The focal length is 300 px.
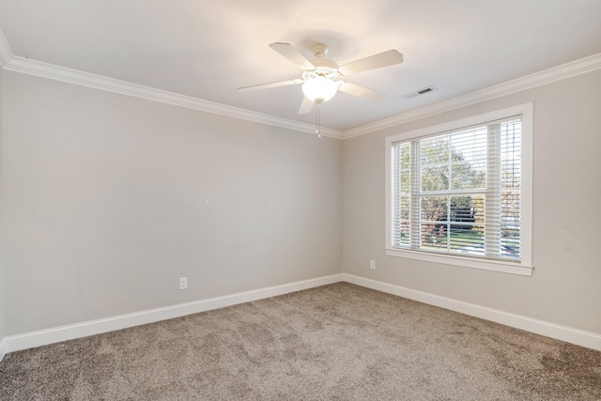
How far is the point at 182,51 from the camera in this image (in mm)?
2359

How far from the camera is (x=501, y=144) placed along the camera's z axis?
3.14 metres

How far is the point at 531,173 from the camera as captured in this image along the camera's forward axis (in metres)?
2.87

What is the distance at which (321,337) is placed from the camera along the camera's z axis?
275 cm

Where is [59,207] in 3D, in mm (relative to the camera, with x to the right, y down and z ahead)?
(-2155, 59, 2688)

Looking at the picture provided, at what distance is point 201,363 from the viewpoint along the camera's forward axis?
2.30 metres

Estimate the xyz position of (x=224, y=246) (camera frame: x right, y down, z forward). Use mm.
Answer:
(-919, 559, 3652)

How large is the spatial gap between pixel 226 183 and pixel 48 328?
2131mm

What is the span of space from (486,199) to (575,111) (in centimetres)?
106

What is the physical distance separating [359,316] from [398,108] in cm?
251

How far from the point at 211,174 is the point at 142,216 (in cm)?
88

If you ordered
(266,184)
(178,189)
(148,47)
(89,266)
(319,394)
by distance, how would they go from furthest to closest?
(266,184), (178,189), (89,266), (148,47), (319,394)

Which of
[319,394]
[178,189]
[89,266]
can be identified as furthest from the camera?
[178,189]

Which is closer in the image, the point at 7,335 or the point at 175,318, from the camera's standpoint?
the point at 7,335

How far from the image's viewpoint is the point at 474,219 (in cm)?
335

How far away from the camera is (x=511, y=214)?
3.06 meters

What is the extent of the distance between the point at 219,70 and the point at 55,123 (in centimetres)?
153

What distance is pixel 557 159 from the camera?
2.73 metres

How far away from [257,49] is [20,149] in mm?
2171

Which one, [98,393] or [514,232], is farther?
[514,232]

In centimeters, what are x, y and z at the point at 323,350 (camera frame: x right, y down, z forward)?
(19, 125, 250)

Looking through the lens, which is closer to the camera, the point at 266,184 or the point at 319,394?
the point at 319,394

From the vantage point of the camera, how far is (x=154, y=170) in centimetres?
317
